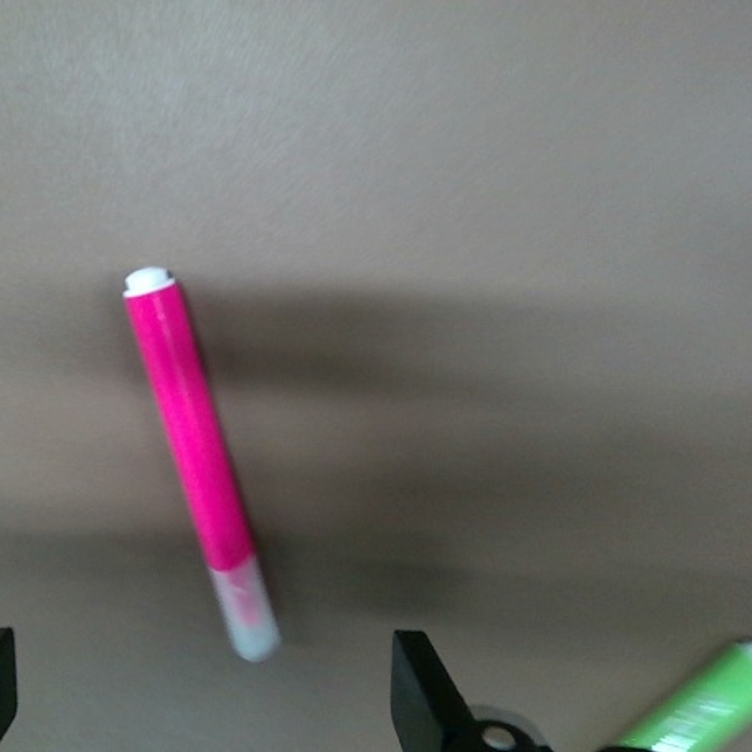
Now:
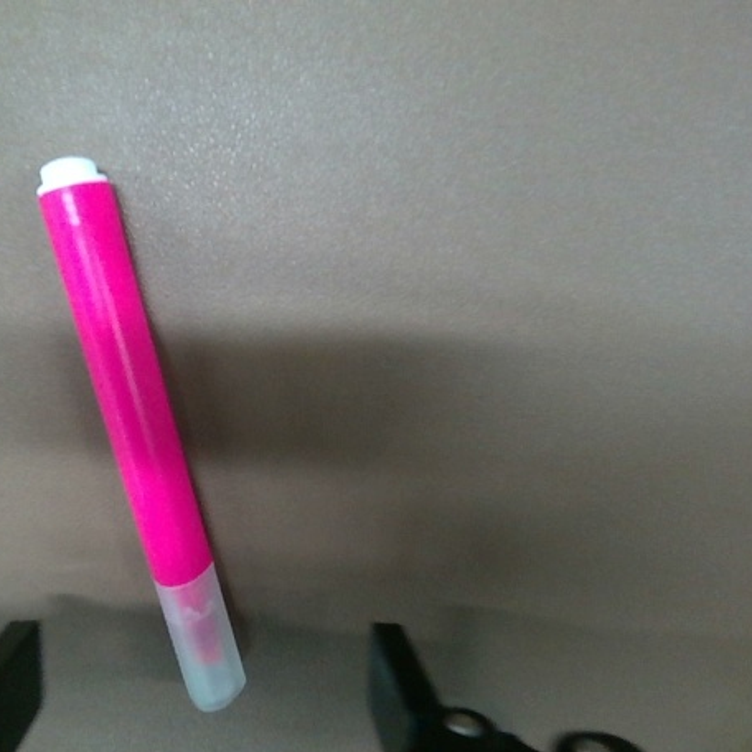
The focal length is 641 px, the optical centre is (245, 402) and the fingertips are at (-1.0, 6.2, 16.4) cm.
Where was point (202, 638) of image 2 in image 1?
[245, 607]
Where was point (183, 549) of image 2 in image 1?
[231, 541]
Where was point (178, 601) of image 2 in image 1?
[227, 581]
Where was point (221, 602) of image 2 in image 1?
[257, 571]
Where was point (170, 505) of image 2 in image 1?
[222, 508]
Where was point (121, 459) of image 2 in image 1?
[186, 480]
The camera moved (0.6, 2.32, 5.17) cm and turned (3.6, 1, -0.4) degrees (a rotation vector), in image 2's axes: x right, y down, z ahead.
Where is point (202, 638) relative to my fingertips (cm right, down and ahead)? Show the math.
In image 1: (245, 607)
Lens distortion: small
With the camera's turn undone = (245, 607) rotated by (-3.6, -1, 0.4) degrees = (232, 652)
Disparity in x = 232 - 202 = 30 px
Pixels from centre = 232 - 245 = -13 px
Depth = (focal length × move right - pixels from centre × move ahead) / disparity = (641 × 0.6 - (-13) × 5.17) / 30 = (384.6 - (-67.21)) / 30 = 451.81 / 30 = 15.1 cm
Right of the camera = (x - centre x) × depth / focal length = (202 - 245) × 15.1 / 641 = -1.0 cm
Down from the camera = (y - centre y) × depth / focal length = (638 - 402) × 15.1 / 641 = 5.6 cm
Offset = (right, down, depth) - fingertips = (-1.0, 5.6, 15.1) - (-1.0, 6.2, 16.4) = (0.0, -0.6, -1.3) cm
Would closing now pinch that exact spot? yes
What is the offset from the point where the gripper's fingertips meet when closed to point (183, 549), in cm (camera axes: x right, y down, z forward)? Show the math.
In image 1: (231, 541)
Lens distortion: small
With the camera's turn undone = (231, 541) rotated by (-3.6, -1, 0.4) degrees = (218, 584)
Disparity in x = 218 - 183 = 35 px
Pixels from centre = 218 - 245 = -27 px
Depth = (focal length × move right - pixels from centre × move ahead) / disparity = (641 × 0.6 - (-27) × 5.17) / 35 = (384.6 - (-139.59)) / 35 = 524.19 / 35 = 15.0 cm
Right of the camera = (x - centre x) × depth / focal length = (183 - 245) × 15.0 / 641 = -1.5 cm
Down from the camera = (y - centre y) × depth / focal length = (549 - 402) × 15.0 / 641 = 3.4 cm
Offset = (right, down, depth) - fingertips = (-1.5, 3.4, 15.0) - (-1.0, 6.2, 16.4) = (-0.5, -2.8, -1.4) cm
Would closing now pinch that exact spot? no
